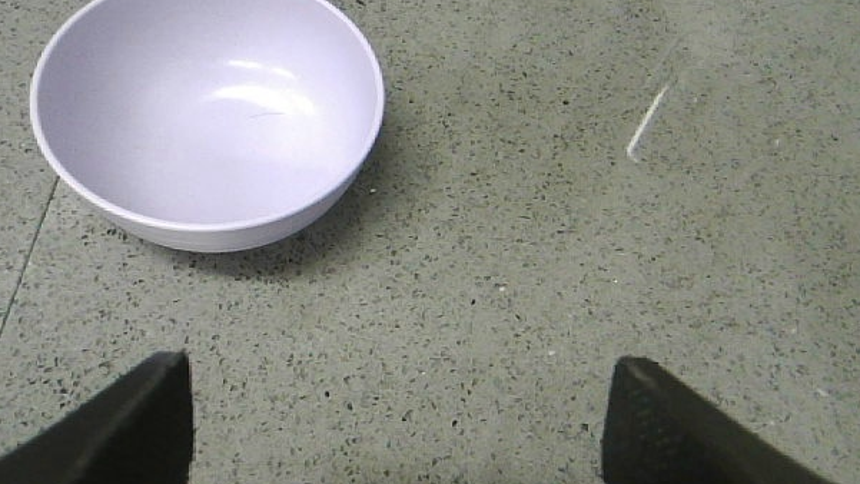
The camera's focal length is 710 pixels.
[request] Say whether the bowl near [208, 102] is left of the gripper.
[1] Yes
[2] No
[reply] 1
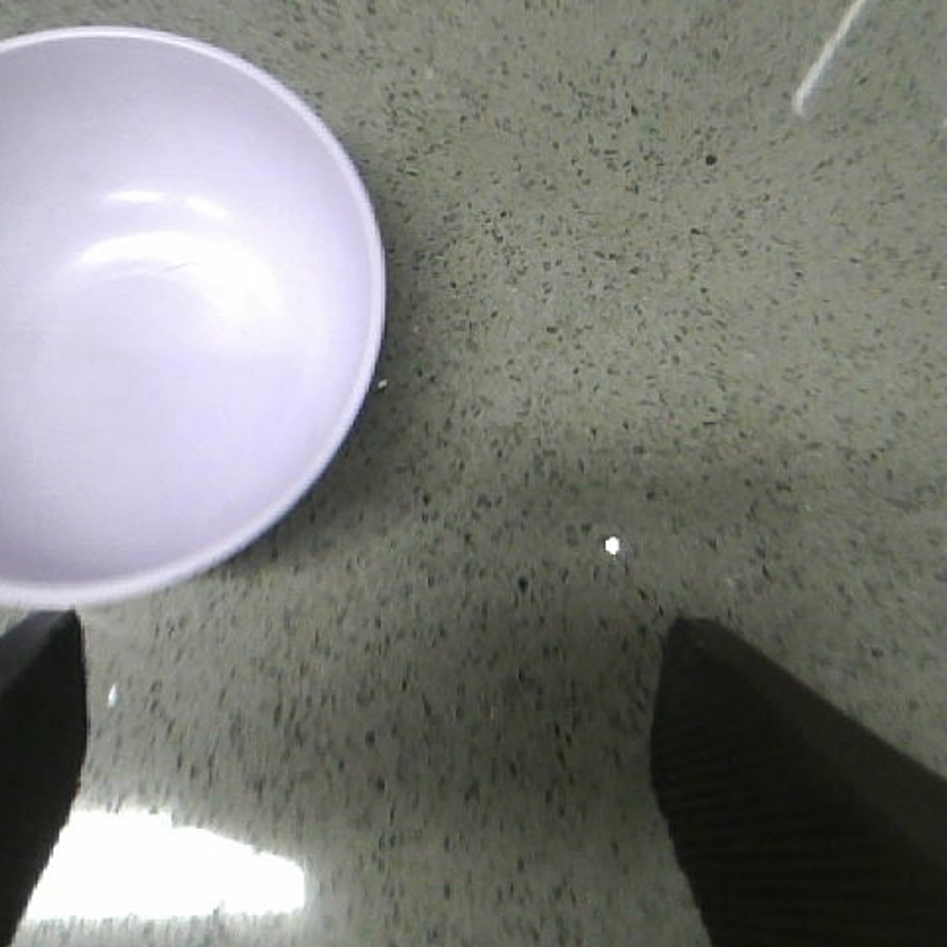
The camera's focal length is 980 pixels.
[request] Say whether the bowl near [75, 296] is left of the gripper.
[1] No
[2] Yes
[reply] 2
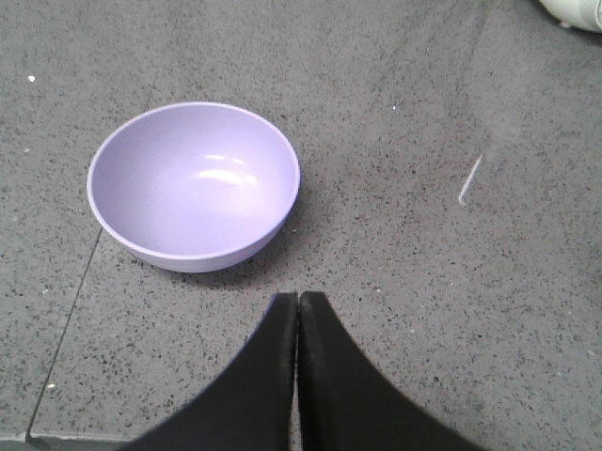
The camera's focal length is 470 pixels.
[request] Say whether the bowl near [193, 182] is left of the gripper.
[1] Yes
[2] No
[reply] 1
